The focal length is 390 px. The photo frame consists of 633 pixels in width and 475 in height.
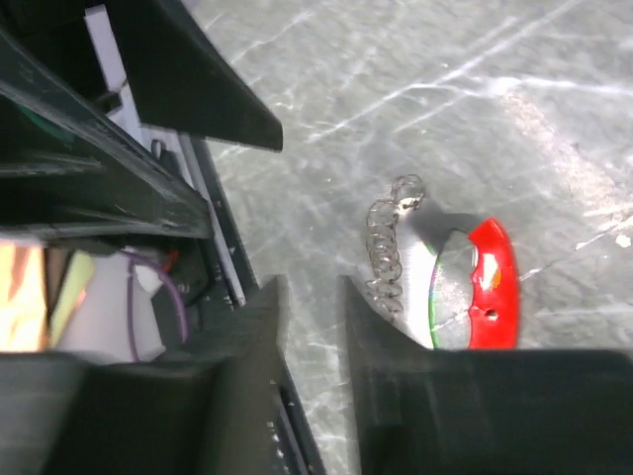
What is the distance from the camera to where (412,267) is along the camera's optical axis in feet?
0.91

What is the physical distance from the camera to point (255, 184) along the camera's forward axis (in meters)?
0.39

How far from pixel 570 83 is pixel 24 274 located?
81.5cm

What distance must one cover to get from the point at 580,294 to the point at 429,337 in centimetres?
9.4

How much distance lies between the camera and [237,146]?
0.42 m

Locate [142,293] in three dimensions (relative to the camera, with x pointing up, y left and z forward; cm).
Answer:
(-7.3, 22.9, 49.0)

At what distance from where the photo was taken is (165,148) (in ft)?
1.65

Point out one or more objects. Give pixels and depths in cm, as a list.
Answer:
- keys (493, 287): 24.1 cm

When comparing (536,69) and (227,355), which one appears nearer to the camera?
(227,355)

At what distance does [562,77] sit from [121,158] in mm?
249

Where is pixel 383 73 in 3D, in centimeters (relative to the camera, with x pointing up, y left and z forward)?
(13.2, -4.8, 31.6)

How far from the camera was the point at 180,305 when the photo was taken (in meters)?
0.43

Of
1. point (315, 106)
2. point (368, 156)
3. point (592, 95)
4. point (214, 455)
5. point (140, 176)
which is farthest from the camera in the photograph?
point (315, 106)

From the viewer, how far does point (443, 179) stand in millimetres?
273

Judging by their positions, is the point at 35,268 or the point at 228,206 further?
the point at 35,268

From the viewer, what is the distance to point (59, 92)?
112mm

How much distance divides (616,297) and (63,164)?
261 millimetres

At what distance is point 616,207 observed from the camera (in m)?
0.21
